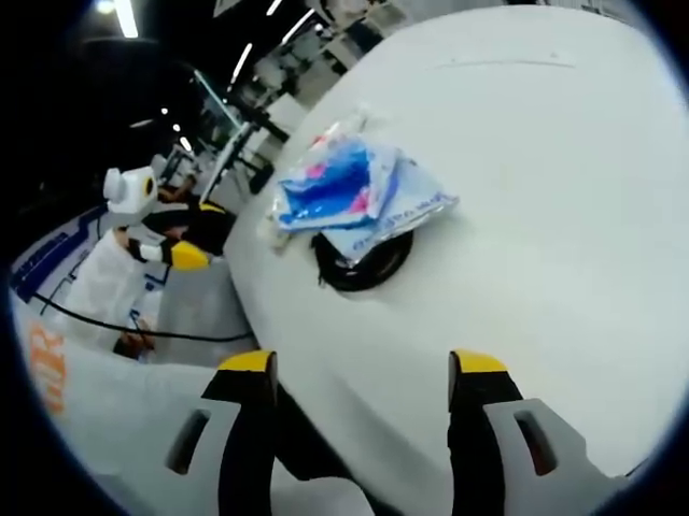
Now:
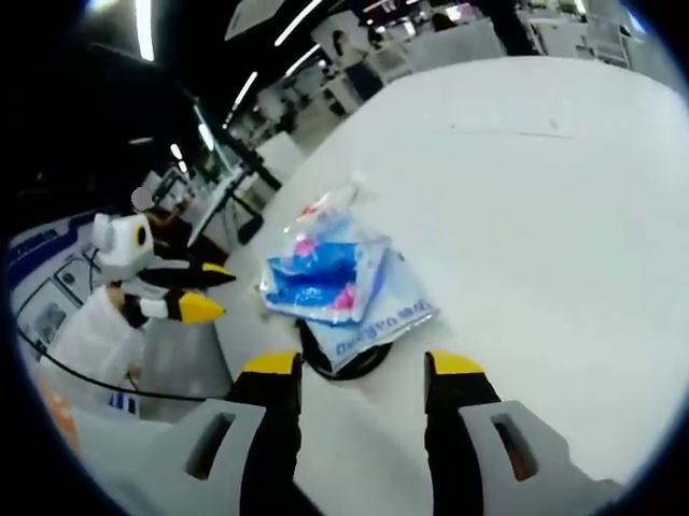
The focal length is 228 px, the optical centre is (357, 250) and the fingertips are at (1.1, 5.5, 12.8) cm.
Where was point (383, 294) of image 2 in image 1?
[399, 194]
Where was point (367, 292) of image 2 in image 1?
[383, 192]
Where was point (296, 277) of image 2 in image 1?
[309, 192]
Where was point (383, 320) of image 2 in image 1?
[401, 213]
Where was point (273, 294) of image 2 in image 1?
[287, 214]
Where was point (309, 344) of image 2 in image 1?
[325, 260]
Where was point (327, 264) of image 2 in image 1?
[340, 171]
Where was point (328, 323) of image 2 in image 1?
[344, 226]
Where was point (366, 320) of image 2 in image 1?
[383, 216]
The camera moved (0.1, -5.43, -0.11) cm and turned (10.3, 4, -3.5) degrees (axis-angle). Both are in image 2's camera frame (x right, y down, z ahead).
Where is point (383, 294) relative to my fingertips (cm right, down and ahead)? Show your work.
Same point in image 1: (399, 194)
Lens distortion: small
Without the rotation = (399, 194) rotated by (-10.3, -4, 3.5) degrees = (384, 238)
Shift in y = 238 − 294 = -56 px
Pixels from centre = 238 − 250 = -12 px
Depth = (focal length × move down − pixels from centre × move ahead) ÷ shift = (228 × (-5.43) − (-12) × (-0.11)) ÷ (-56) = (-1238.04 − 1.32) ÷ (-56) = -1239.36 ÷ (-56) = 22.1 cm
Right of the camera = (x − centre x) × depth ÷ focal length = (383 − 357) × 22.1 ÷ 228 = 2.5 cm
Down from the camera = (y − centre y) × depth ÷ focal length = (294 − 250) × 22.1 ÷ 228 = 4.3 cm
Offset = (right, down, depth) − fingertips = (2.5, 4.3, 22.1) − (1.1, 5.5, 12.8) = (1.4, -1.2, 9.3) cm
Between the fingers? no
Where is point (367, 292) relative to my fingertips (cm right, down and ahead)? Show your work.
Same point in image 1: (383, 192)
Lens distortion: small
Without the rotation = (383, 192) rotated by (-10.3, -4, 3.5) degrees = (369, 236)
Shift in y = 236 − 292 = -56 px
Pixels from centre = 236 − 250 = -14 px
Depth = (focal length × move down − pixels from centre × move ahead) ÷ shift = (228 × (-5.43) − (-14) × (-0.11)) ÷ (-56) = (-1238.04 − 1.54) ÷ (-56) = -1239.58 ÷ (-56) = 22.1 cm
Right of the camera = (x − centre x) × depth ÷ focal length = (367 − 357) × 22.1 ÷ 228 = 1.0 cm
Down from the camera = (y − centre y) × depth ÷ focal length = (292 − 250) × 22.1 ÷ 228 = 4.1 cm
Offset = (right, down, depth) − fingertips = (1.0, 4.1, 22.1) − (1.1, 5.5, 12.8) = (-0.1, -1.4, 9.3) cm
Between the fingers? no
